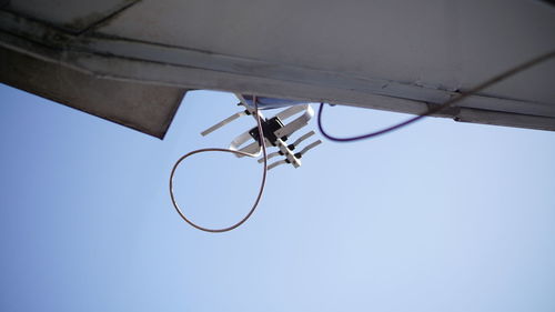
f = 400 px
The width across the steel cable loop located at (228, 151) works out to 26 centimetres.
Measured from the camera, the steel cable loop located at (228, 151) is 121 centimetres away.
